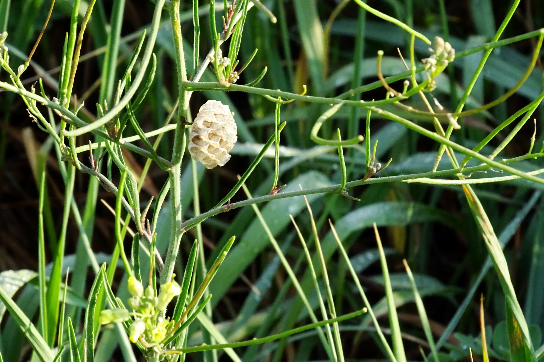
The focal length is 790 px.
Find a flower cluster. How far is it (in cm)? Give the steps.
Pixel: (145, 312)
Edge pixels: (100, 323), (180, 287)
Apparent size = sqrt((180 - 100)**2 + (323 - 287)**2) = 88 px
Real size ~ 2.7 cm
Distance = focal length * real size / apparent size = 790 * 2.7 / 88 = 24.2 cm
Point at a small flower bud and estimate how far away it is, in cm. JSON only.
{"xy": [167, 294], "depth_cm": 24.1}
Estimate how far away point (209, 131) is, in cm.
25.3
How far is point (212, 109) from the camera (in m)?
0.258
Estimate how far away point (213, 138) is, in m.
0.256
